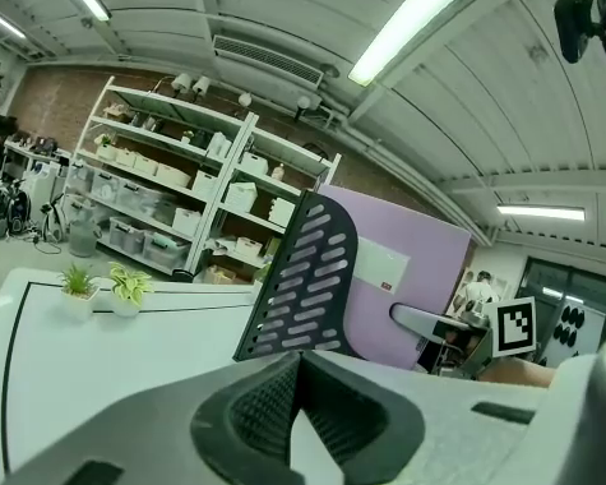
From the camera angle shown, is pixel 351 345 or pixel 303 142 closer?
pixel 351 345

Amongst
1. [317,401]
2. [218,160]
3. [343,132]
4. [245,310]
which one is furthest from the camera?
[343,132]

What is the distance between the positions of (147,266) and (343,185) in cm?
285.5

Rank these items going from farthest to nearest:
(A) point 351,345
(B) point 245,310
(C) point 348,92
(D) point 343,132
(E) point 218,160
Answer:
1. (D) point 343,132
2. (C) point 348,92
3. (E) point 218,160
4. (B) point 245,310
5. (A) point 351,345

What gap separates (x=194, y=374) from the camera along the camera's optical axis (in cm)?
22.6

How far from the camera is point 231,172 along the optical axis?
1.864 m

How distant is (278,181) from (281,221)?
0.415 m

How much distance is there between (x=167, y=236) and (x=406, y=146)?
343.7 cm

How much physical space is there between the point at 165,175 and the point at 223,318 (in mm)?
2039

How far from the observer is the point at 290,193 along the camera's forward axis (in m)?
2.087

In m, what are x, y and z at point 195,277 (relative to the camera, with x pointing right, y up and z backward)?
(-1.172, -0.372, -1.913)

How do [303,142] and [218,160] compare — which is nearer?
[218,160]

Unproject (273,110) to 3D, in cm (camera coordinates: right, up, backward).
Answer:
(-40.5, 189.6, -247.4)

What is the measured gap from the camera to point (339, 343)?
247mm

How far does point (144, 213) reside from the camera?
1729 mm

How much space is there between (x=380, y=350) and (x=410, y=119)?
2811 mm

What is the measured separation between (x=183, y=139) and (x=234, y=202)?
0.905 metres

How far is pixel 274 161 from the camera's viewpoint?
252.8 cm

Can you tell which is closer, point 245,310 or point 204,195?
point 245,310

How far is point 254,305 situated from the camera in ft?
0.967

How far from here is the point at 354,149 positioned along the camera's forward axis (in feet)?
9.134

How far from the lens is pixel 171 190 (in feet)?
6.628

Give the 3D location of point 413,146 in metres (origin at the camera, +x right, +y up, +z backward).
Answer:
(1.659, 1.467, -2.547)
